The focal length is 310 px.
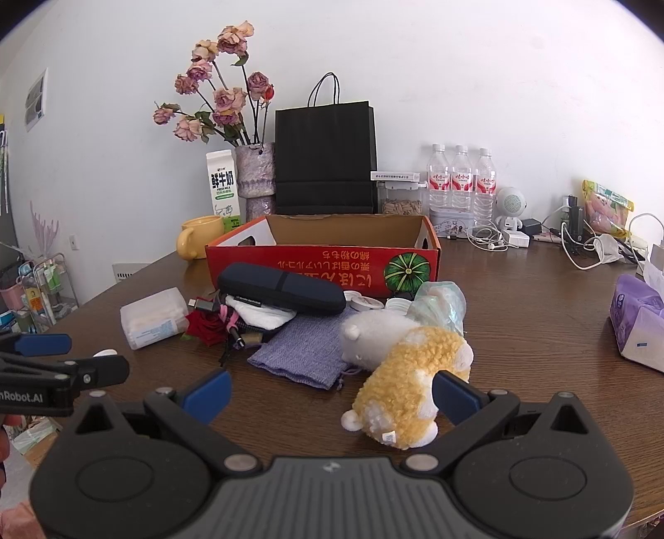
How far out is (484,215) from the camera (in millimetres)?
713

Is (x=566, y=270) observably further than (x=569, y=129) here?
No

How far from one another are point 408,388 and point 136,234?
1.292 m

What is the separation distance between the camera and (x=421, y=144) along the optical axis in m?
0.718

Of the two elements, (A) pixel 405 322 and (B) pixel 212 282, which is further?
(B) pixel 212 282

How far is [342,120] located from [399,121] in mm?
169

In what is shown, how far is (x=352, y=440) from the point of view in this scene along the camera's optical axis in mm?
203

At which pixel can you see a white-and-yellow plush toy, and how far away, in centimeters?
[410,381], 18.0 centimeters

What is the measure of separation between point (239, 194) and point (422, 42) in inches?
26.09

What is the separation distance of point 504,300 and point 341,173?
1.608 feet

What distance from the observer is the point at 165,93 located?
793 mm

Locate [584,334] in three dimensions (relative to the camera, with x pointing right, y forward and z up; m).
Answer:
(0.315, 0.289, -0.044)

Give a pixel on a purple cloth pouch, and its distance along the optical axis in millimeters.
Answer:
(302, 353), 284 millimeters

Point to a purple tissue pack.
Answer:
(637, 327)

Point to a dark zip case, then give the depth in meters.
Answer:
[282, 287], 0.314 meters

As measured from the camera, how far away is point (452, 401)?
107 mm

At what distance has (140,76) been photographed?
0.773 metres

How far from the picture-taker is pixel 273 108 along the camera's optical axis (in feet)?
2.489

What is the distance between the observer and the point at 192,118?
0.629 m

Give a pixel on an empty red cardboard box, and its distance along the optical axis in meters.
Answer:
(324, 265), 0.392 meters

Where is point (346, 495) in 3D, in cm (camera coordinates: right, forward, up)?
(0.2, 4.7, -3.5)

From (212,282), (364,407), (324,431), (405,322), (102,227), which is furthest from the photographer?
(102,227)

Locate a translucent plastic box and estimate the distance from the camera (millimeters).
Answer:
[153, 317], 311 millimeters
